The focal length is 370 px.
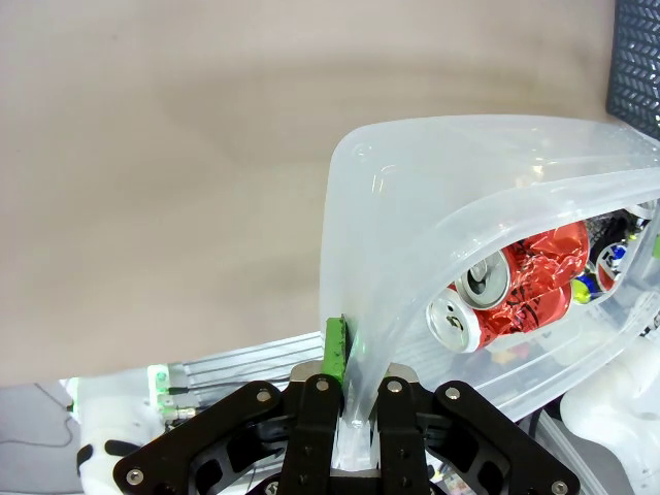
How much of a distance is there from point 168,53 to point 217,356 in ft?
1.047

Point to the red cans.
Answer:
(516, 284)

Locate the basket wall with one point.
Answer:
(413,206)

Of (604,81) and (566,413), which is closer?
(604,81)

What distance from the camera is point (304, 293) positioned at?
0.399 meters

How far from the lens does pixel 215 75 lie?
9.82 inches

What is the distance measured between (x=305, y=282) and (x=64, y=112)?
0.924 ft

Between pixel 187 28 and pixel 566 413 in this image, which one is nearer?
pixel 187 28

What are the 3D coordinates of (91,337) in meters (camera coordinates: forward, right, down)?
(0.333, -0.253, 0.090)

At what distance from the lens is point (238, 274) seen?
0.357 m

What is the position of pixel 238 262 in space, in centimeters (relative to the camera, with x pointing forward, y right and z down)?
(34.9, -8.7, 0.9)

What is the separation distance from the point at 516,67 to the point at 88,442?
697mm

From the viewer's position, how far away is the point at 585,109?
1.292 feet

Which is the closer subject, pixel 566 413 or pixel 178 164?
pixel 178 164

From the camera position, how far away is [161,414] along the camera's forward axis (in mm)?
516

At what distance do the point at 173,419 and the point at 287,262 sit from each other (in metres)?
0.405

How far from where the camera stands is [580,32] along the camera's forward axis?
1.057 ft

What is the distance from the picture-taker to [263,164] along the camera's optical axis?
30.4 cm

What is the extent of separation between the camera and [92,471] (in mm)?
352
